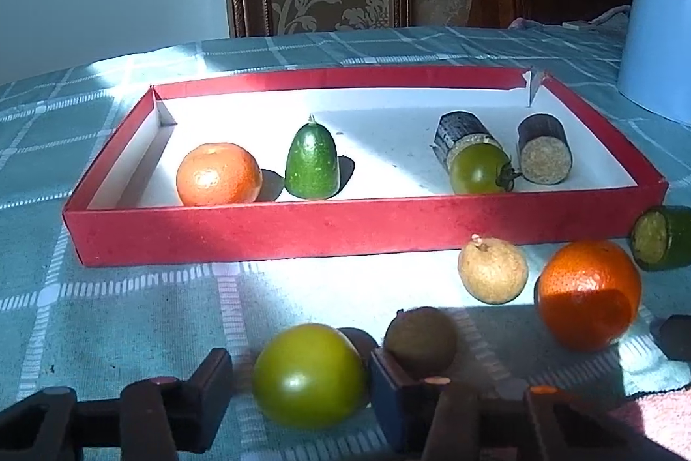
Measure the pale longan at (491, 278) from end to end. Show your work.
Real span ≈ 2.7 cm
Opposite edges: (489, 304), (495, 238)
Span in the image = sqrt((495 - 489)^2 + (304 - 238)^2) = 66 px
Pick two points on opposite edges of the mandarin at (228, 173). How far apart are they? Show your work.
Real span ≈ 4.3 cm
Opposite edges: (175, 177), (260, 171)
Span in the image = sqrt((260 - 175)^2 + (177 - 171)^2) = 85 px
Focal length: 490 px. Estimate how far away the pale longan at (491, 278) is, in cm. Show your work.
Distance = focal length * real span / span in the image = 490 * 2.7 / 66 = 20.0 cm
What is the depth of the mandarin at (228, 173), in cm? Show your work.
Distance = focal length * real span / span in the image = 490 * 4.3 / 85 = 24.8 cm
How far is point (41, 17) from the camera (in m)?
0.690
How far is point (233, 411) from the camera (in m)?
0.159
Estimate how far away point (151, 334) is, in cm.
18.9
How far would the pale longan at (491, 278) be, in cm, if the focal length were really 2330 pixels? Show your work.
Distance = focal length * real span / span in the image = 2330 * 2.7 / 66 = 95.3 cm
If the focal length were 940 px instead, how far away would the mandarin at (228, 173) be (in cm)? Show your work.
Distance = focal length * real span / span in the image = 940 * 4.3 / 85 = 47.6 cm
